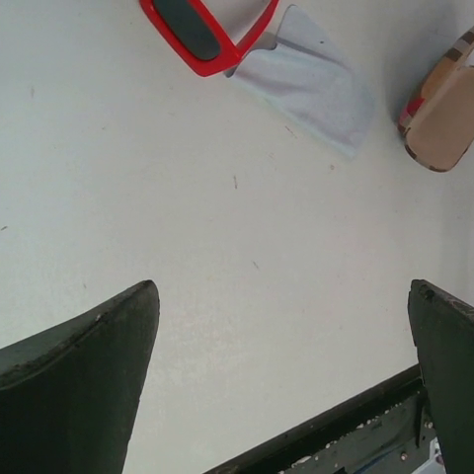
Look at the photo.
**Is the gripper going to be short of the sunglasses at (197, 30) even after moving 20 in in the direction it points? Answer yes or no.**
no

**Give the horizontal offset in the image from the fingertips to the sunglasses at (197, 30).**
left: 5.3 cm

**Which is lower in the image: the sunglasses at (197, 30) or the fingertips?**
the fingertips

